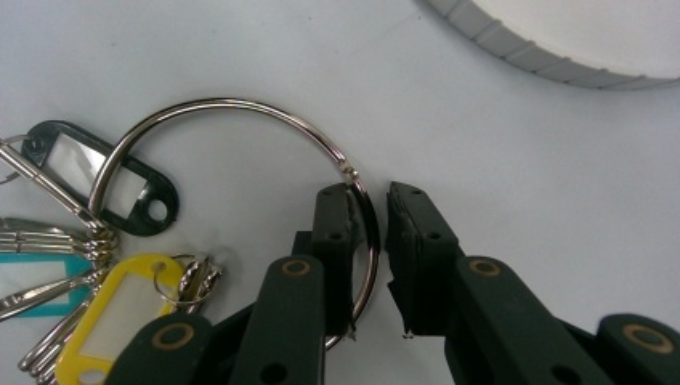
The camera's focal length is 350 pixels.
(1) What's the straight distance from the yellow tag at (121, 320) over to the black tag at (133, 218) in mm?
Solution: 30 mm
(2) When you look at this picture and think about how far things are from the camera, which would you say is nearer, the point at (194, 138) or the point at (570, 352)?
Solution: the point at (570, 352)
(3) What's the camera depth reading for the yellow tag at (121, 320) in mm?
Solution: 101 mm
